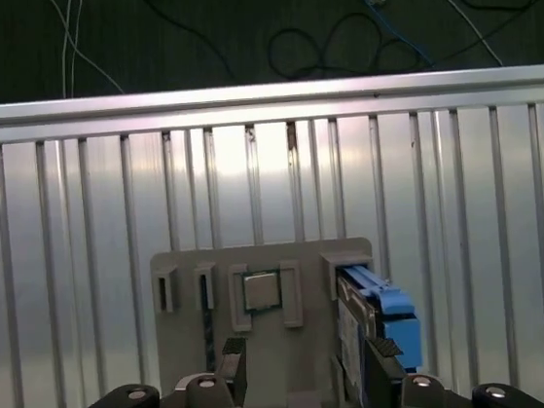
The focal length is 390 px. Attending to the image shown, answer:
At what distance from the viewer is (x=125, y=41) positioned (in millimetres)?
1208

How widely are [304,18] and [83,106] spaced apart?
3.313ft

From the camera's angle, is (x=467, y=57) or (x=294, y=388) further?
(x=467, y=57)

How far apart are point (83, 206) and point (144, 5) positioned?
3.488 ft

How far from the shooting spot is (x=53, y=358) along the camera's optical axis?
36.9 centimetres

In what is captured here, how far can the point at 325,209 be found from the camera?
37.1 centimetres

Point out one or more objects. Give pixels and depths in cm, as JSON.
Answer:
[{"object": "holder", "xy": [266, 259], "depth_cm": 36.1}, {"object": "disk", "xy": [377, 317], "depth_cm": 21.4}, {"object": "small square silver chip", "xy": [262, 290], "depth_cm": 35.3}]

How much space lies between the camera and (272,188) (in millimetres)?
372

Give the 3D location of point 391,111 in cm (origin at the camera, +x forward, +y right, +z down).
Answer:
(37.3, 11.7, -9.0)

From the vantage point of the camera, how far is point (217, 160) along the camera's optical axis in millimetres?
371

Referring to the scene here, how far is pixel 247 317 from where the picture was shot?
1.160 feet

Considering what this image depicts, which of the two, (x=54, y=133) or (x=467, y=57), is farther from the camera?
(x=467, y=57)

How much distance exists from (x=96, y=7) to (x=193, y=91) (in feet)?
3.561

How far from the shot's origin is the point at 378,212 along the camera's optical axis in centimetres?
37.3

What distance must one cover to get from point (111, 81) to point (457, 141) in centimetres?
112.6

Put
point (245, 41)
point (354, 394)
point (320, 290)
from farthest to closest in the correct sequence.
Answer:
point (245, 41) > point (320, 290) > point (354, 394)

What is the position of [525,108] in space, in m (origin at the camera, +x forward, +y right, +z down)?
(0.372, 0.251, -0.094)

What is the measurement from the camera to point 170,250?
37.0 centimetres
